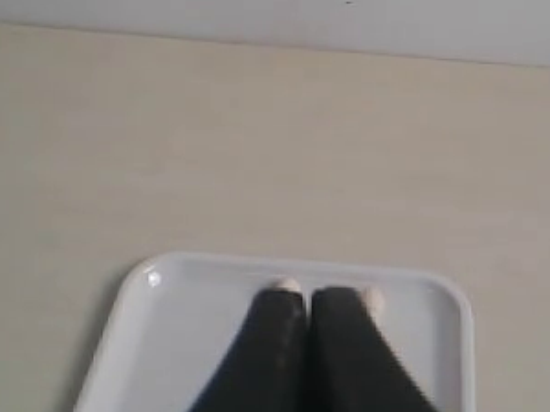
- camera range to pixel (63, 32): 28.8 inches
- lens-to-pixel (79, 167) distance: 23.9 inches
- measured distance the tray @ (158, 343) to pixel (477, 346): 6.6 inches
